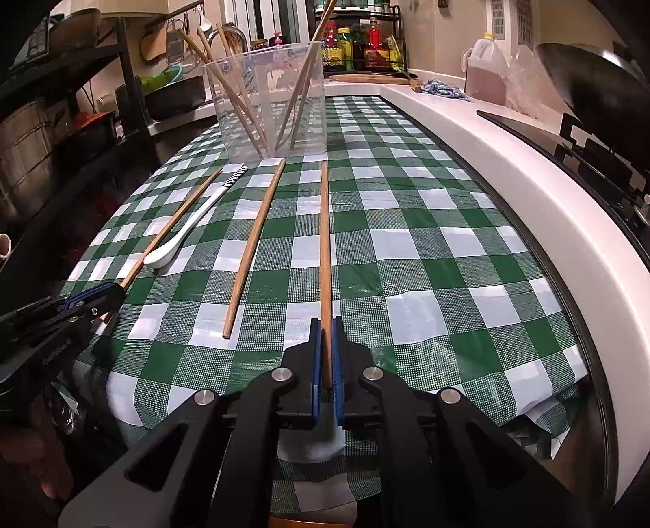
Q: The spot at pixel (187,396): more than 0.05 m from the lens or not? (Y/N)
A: Y
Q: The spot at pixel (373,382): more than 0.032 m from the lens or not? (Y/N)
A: Y
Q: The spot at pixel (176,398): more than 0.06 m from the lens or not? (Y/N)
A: Y
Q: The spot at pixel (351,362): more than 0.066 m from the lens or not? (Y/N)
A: Y
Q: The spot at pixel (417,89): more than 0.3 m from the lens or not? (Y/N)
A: Y
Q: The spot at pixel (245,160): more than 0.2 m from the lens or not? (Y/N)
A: Y
